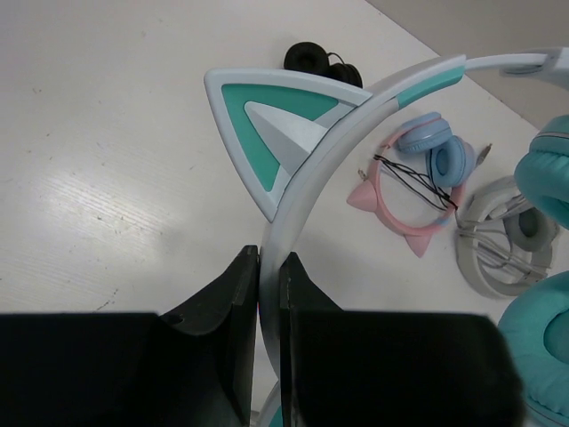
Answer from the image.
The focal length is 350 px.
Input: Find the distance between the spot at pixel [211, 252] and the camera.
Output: About 47.5 cm.
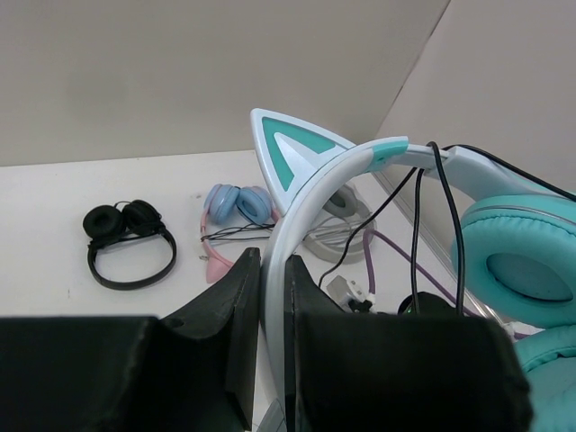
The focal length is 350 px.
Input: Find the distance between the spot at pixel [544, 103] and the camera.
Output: About 71.2 cm.
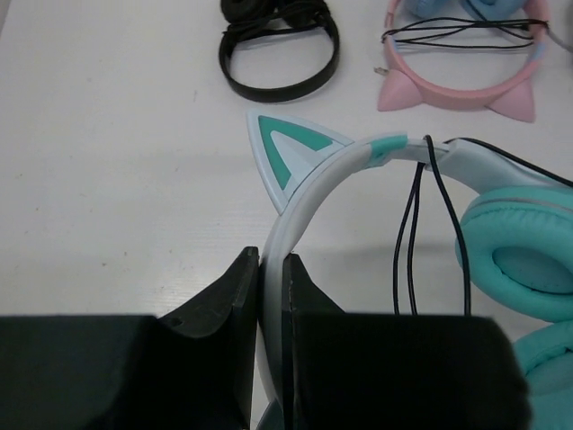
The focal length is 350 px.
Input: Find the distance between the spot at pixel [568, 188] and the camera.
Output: About 17.2 cm.
